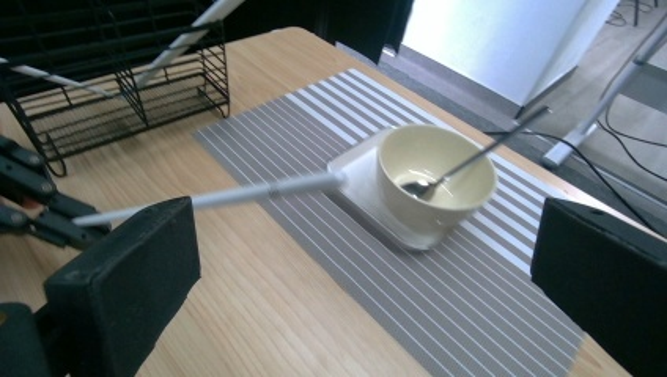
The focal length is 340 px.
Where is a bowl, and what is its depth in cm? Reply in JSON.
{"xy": [422, 150], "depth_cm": 38.6}
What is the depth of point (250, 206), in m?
0.358
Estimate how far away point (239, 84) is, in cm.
51.5
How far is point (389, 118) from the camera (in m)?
0.496
